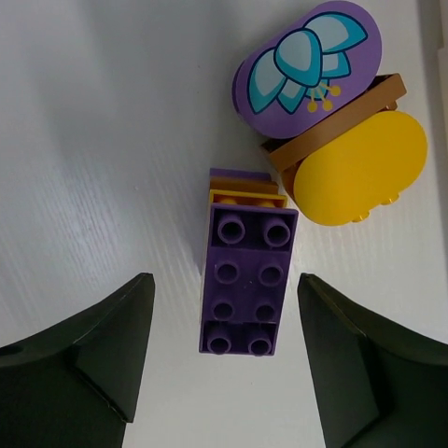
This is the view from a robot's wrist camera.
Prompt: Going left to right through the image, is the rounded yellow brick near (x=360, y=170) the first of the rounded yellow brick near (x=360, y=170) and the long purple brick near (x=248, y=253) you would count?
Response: No

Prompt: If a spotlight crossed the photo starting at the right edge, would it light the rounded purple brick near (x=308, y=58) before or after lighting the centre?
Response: Before

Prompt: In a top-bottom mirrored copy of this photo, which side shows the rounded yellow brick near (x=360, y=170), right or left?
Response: Right

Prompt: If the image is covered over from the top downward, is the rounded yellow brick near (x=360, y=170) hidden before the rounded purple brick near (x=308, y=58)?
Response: No

